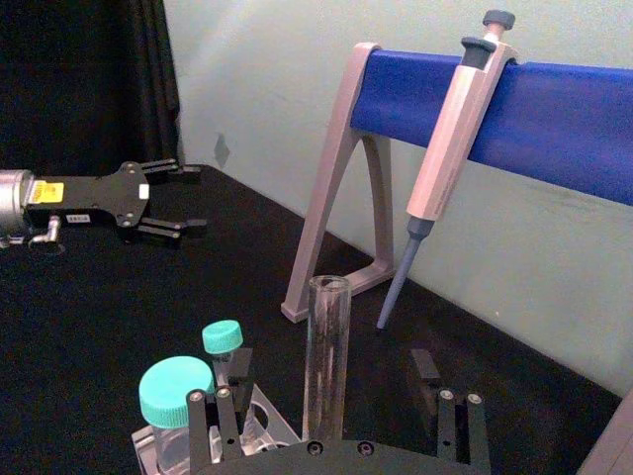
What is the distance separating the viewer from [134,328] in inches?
15.53

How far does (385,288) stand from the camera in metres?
0.48

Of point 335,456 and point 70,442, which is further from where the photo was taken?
point 70,442

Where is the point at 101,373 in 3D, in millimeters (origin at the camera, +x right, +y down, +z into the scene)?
(-187, 120, 340)

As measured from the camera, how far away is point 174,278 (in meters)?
0.48

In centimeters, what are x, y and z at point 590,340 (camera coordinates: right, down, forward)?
(25.9, 9.7, 36.2)

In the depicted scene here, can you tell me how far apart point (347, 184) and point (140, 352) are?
0.34 metres

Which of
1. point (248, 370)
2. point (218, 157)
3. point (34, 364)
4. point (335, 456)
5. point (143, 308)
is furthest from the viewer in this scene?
point (218, 157)

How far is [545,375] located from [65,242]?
23.83 inches

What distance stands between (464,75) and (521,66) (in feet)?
0.13

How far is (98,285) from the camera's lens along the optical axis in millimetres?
456

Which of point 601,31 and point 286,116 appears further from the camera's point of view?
point 286,116

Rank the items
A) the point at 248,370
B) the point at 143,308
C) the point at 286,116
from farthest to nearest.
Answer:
1. the point at 286,116
2. the point at 143,308
3. the point at 248,370

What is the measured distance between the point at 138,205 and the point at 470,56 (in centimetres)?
29.2

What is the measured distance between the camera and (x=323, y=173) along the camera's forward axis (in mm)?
372

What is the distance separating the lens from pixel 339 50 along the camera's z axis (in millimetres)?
503

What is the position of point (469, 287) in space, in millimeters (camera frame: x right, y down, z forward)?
(178, 57, 447)

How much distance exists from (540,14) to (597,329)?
0.28 meters

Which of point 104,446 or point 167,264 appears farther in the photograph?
point 167,264

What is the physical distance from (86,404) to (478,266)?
0.40m

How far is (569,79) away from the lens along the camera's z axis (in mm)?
227

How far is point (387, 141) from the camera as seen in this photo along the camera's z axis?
1.300 ft

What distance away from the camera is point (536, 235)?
1.223ft
